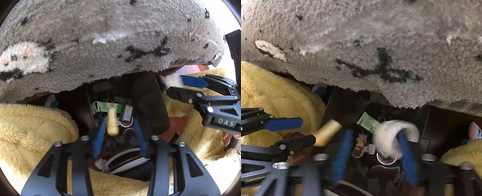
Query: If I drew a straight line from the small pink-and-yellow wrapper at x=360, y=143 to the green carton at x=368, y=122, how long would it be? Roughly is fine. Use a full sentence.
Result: The direct distance between the small pink-and-yellow wrapper at x=360, y=143 and the green carton at x=368, y=122 works out to 7 cm.
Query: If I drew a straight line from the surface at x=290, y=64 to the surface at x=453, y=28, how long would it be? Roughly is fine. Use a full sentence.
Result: The direct distance between the surface at x=290, y=64 and the surface at x=453, y=28 works out to 23 cm.
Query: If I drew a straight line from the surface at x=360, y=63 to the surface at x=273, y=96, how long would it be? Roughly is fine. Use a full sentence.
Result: The direct distance between the surface at x=360, y=63 and the surface at x=273, y=96 works out to 23 cm.
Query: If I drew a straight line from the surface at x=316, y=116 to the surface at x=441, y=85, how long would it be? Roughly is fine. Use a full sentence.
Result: The direct distance between the surface at x=316, y=116 and the surface at x=441, y=85 works out to 32 cm.
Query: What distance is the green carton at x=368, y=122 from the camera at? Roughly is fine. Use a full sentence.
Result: In camera coordinates, the green carton at x=368, y=122 has a depth of 41 cm.
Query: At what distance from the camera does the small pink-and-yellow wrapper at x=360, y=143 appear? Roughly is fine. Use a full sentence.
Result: Measured from the camera, the small pink-and-yellow wrapper at x=360, y=143 is 40 cm away.
